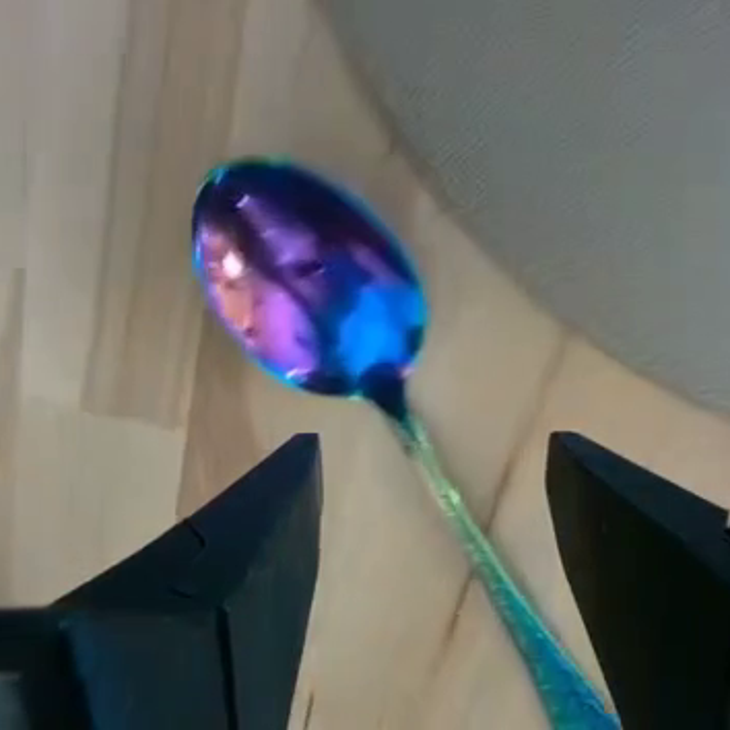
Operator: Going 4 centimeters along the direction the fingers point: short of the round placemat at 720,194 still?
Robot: yes
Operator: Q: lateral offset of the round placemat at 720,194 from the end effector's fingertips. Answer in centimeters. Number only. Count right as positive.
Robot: 7.0
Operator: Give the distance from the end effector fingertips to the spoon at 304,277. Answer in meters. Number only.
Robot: 0.064
